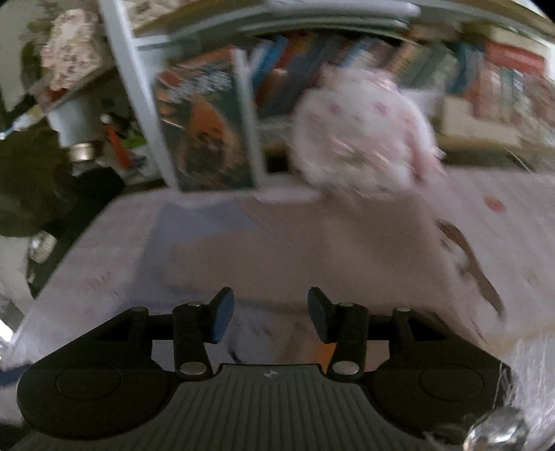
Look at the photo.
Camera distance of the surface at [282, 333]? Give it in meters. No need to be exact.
0.21m

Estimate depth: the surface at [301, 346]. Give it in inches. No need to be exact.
8in

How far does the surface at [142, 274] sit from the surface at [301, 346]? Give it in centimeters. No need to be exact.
21cm

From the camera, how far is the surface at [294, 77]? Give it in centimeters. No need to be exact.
40cm

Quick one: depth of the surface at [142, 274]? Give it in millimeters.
290mm

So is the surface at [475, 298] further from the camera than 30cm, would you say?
Nope

